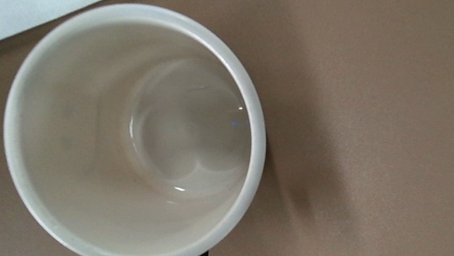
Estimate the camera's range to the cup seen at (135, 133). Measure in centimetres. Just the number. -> 20.5
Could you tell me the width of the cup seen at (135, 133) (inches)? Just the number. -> 3.8
